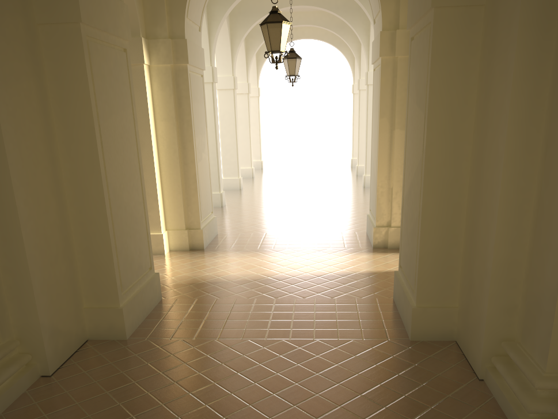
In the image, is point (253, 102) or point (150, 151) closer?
point (150, 151)

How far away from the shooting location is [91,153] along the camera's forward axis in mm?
5837

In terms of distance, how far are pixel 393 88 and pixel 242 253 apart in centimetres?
423

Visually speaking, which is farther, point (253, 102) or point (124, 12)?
point (253, 102)

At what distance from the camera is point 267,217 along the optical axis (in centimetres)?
1386

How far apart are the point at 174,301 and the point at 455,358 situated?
162 inches

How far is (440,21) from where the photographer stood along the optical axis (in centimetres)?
533

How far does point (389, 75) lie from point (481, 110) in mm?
4765

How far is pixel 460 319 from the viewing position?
5.66m

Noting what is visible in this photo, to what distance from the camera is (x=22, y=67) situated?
528 cm

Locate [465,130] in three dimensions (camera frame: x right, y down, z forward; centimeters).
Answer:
(197, -82, 549)

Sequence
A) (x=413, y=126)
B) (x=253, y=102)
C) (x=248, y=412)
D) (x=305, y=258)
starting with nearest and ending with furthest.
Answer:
(x=248, y=412) → (x=413, y=126) → (x=305, y=258) → (x=253, y=102)

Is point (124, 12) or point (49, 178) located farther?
point (124, 12)

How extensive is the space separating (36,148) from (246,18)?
1445 cm

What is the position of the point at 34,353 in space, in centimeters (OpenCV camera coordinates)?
(-261, 153, 524)

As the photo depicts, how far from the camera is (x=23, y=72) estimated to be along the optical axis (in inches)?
208

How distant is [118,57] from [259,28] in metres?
16.6

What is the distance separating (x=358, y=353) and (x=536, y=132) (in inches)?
113

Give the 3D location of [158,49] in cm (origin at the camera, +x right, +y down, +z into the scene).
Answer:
(-222, -289, 989)

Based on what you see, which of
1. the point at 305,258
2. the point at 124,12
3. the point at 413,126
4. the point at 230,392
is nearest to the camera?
the point at 230,392

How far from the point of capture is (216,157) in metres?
15.5

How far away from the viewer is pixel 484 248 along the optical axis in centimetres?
494

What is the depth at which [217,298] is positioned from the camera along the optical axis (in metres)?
7.59
